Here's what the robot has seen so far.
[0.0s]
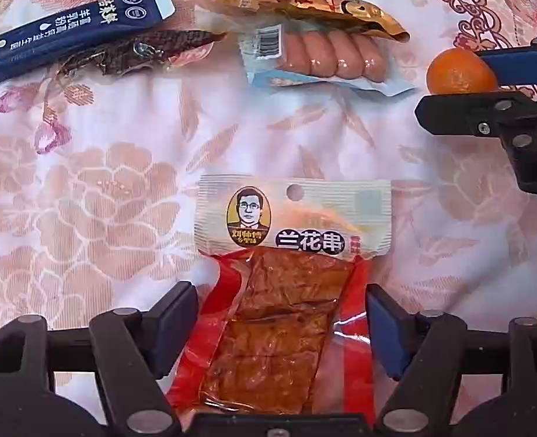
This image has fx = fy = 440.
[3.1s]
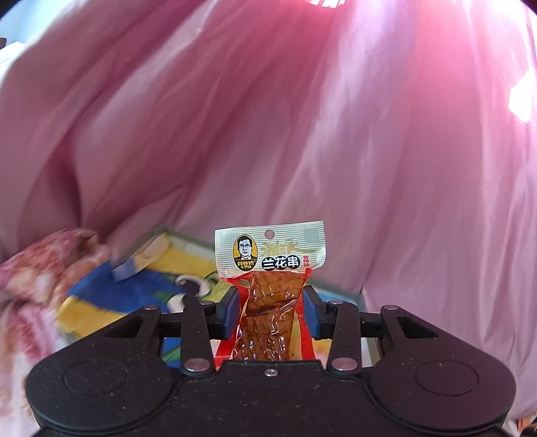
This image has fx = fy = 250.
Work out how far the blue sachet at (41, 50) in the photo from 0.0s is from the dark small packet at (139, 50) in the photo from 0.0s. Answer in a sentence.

The distance of the blue sachet at (41, 50) in the photo from 0.0s from the dark small packet at (139, 50) in the photo from 0.0s is about 0.057 m.

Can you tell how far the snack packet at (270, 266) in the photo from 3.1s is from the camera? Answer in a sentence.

Judging by eye, the snack packet at (270, 266) in the photo from 3.1s is 0.155 m from the camera.

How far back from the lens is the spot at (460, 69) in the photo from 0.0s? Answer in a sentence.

The distance between the camera and the spot at (460, 69) in the photo from 0.0s comes out to 0.169 m.

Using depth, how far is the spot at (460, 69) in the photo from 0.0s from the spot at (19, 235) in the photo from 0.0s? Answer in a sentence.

The 3D distance between the spot at (460, 69) in the photo from 0.0s and the spot at (19, 235) in the photo from 0.0s comes to 0.203 m.

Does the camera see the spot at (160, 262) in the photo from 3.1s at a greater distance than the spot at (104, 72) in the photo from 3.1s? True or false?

True

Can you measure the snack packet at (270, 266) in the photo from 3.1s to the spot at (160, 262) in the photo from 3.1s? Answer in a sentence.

The direct distance between the snack packet at (270, 266) in the photo from 3.1s and the spot at (160, 262) in the photo from 3.1s works out to 0.256 m.

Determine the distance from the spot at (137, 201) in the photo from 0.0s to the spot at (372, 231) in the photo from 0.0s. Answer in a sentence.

The straight-line distance between the spot at (137, 201) in the photo from 0.0s and the spot at (372, 231) in the photo from 0.0s is 0.097 m.

